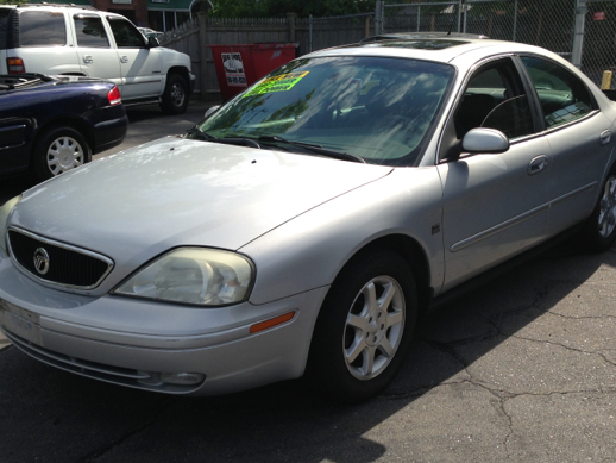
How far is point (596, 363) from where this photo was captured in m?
3.72

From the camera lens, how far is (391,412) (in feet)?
10.6

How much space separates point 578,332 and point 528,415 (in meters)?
1.07

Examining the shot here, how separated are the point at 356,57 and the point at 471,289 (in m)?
1.52

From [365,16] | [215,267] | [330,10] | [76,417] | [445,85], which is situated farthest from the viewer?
[330,10]

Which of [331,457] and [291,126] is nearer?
[331,457]

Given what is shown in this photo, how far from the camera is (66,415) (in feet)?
10.5

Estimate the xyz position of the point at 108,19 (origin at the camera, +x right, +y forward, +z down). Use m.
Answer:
(-3.30, 11.97, -3.51)

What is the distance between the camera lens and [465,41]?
4.48 meters

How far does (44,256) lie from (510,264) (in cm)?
263

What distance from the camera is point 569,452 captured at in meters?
2.92

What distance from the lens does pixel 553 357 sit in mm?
3783

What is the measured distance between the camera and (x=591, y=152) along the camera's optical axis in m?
4.79

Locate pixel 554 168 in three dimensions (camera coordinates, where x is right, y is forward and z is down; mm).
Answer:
(1515, 4386, -387)

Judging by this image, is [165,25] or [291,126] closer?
[291,126]

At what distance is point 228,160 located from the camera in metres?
3.59

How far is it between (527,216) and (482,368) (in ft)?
3.36

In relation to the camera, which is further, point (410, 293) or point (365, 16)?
point (365, 16)

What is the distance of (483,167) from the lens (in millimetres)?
3816

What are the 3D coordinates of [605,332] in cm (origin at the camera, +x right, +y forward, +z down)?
(171, 409, 58)

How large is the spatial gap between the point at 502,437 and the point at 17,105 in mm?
5587

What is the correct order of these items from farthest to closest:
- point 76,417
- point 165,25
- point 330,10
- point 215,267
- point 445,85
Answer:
1. point 165,25
2. point 330,10
3. point 445,85
4. point 76,417
5. point 215,267

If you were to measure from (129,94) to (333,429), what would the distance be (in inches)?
410
